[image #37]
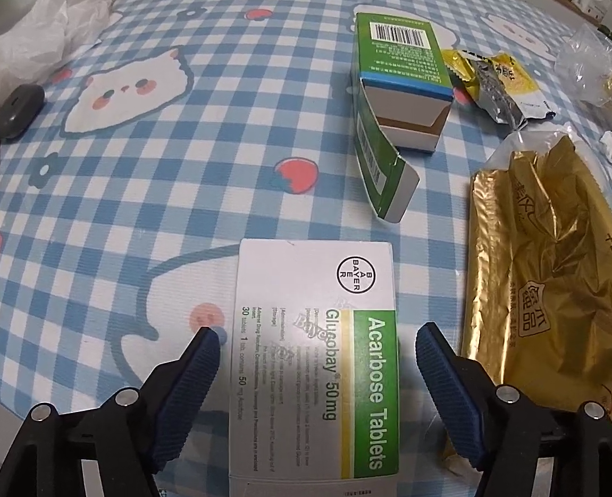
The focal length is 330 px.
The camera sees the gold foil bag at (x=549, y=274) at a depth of 10.8 centimetres.
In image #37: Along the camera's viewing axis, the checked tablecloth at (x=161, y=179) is 16.4 centimetres out.
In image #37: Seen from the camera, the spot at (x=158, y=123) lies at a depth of 17.9 centimetres.
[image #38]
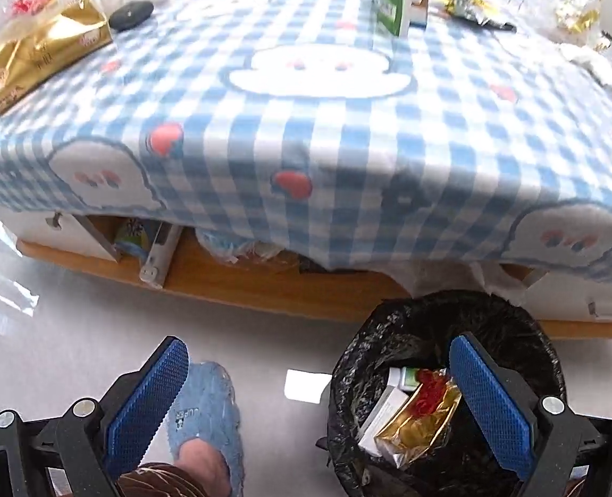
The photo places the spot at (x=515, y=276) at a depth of 34.2 centimetres.
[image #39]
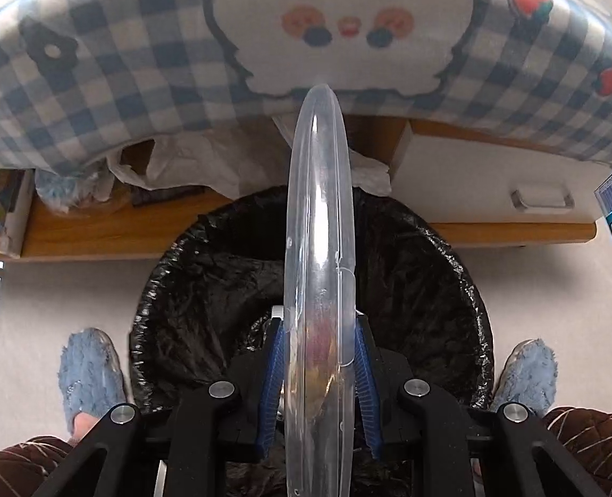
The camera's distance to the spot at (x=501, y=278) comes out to 52.2 centimetres.
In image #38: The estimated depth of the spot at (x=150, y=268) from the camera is 42.1 centimetres.
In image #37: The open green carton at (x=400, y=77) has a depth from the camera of 13.4 centimetres.
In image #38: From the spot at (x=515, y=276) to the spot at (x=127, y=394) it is 40.8 centimetres.
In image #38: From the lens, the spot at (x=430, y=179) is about 16.0 centimetres away.
